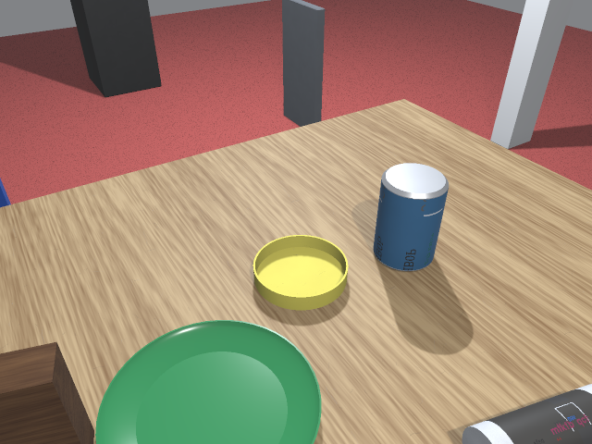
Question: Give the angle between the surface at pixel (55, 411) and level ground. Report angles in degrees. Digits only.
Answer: 90

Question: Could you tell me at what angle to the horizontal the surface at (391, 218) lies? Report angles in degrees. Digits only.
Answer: 90

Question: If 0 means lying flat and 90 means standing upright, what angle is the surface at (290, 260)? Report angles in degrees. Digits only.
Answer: 0

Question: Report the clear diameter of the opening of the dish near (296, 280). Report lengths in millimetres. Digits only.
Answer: 105

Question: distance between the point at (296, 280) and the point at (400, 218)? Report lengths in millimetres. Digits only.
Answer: 138

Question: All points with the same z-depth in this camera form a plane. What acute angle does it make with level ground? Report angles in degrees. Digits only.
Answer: 54

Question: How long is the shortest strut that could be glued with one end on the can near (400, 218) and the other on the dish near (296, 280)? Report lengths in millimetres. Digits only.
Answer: 43

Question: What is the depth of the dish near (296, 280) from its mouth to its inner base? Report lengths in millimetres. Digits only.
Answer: 17

